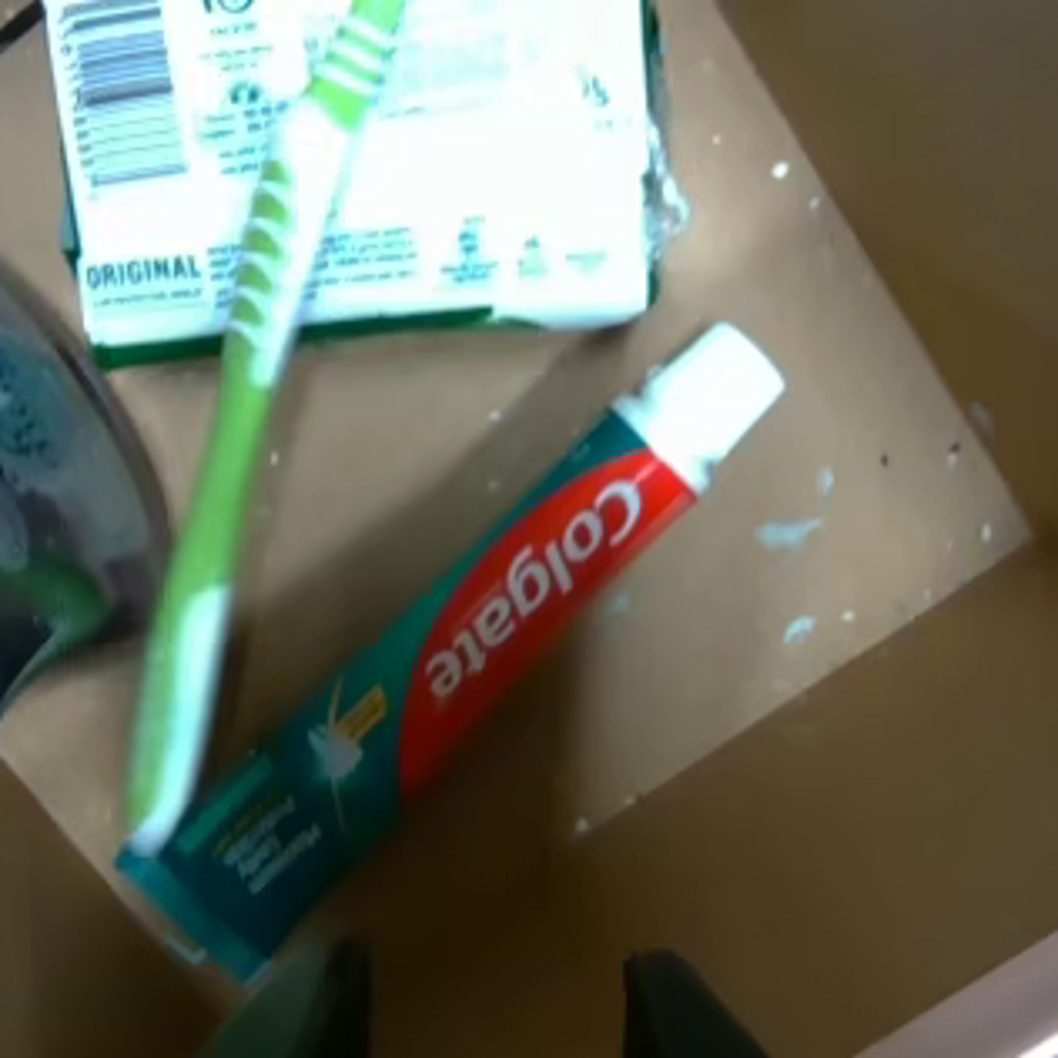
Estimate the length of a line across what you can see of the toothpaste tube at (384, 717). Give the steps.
True span ≈ 14.4 cm
Edge pixels: (180, 922), (755, 347)
Span in pixels = sqrt((755 - 180)^2 + (922 - 347)^2) = 813 px
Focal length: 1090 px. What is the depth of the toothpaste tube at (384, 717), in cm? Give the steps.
Distance = focal length * true span / span in pixels = 1090 * 14.4 / 813 = 19.3 cm
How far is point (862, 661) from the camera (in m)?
0.201
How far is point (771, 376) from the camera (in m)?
0.183
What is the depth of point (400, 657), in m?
0.184
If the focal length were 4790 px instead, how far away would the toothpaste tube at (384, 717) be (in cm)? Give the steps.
Distance = focal length * true span / span in pixels = 4790 * 14.4 / 813 = 84.8 cm
